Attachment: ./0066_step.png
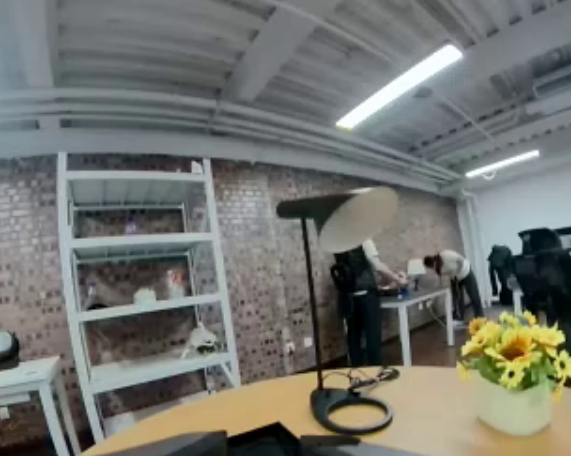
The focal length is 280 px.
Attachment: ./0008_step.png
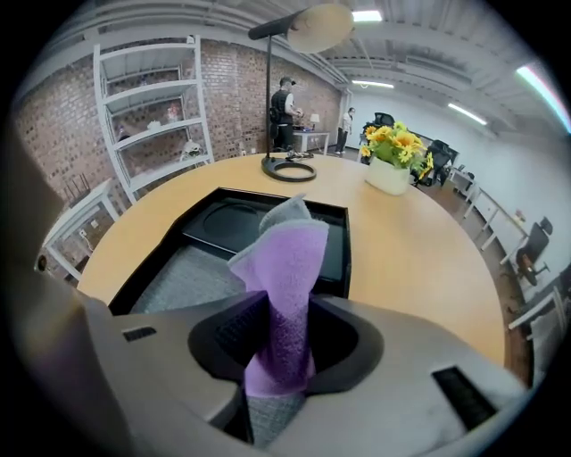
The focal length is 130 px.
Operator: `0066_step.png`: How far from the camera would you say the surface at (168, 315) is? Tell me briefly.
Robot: 215 centimeters or so.
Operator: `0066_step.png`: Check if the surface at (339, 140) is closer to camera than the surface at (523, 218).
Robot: Yes
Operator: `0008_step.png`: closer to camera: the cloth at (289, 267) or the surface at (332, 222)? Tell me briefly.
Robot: Going with the cloth at (289, 267).
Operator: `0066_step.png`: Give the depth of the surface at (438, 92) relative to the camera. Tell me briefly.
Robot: Looks like 276 centimeters.
